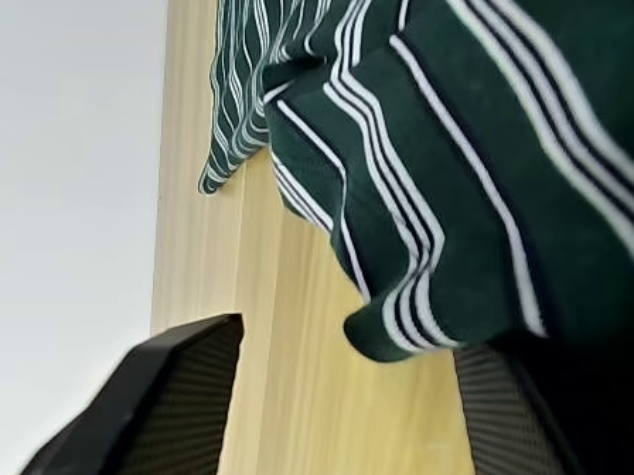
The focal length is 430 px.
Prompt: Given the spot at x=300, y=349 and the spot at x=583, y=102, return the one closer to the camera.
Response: The spot at x=583, y=102.

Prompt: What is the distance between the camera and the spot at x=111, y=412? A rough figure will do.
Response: 0.06 metres.

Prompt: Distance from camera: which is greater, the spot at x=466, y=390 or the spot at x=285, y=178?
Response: The spot at x=285, y=178.

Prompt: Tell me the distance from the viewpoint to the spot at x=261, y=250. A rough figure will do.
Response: 0.23 metres.

